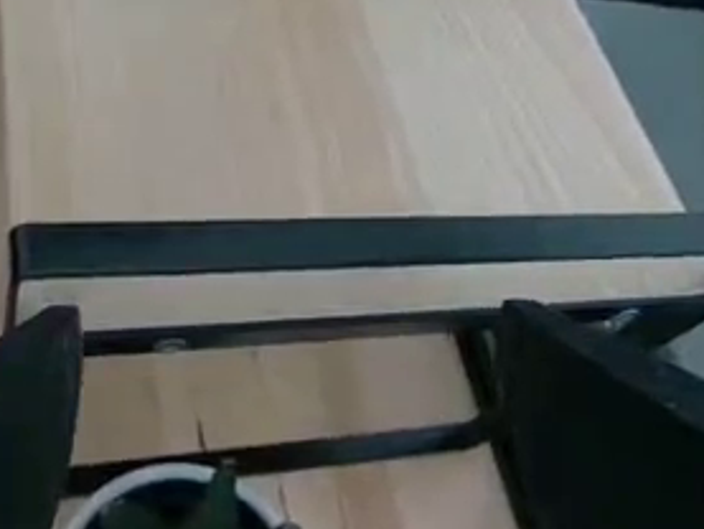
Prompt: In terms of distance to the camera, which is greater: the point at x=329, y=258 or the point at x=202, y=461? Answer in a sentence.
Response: Comparing how far the point at x=329, y=258 and the point at x=202, y=461 are from the camera, the farther is the point at x=202, y=461.

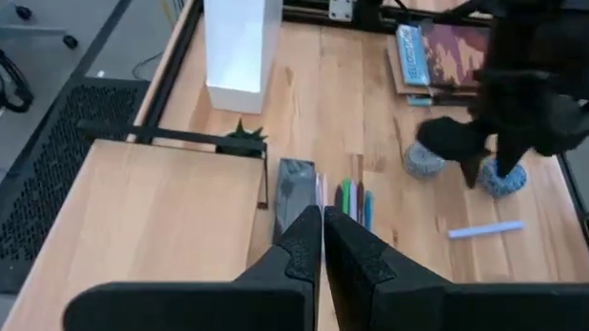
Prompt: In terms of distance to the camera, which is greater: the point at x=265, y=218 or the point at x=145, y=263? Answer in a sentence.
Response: Comparing how far the point at x=265, y=218 and the point at x=145, y=263 are from the camera, the farther is the point at x=265, y=218.

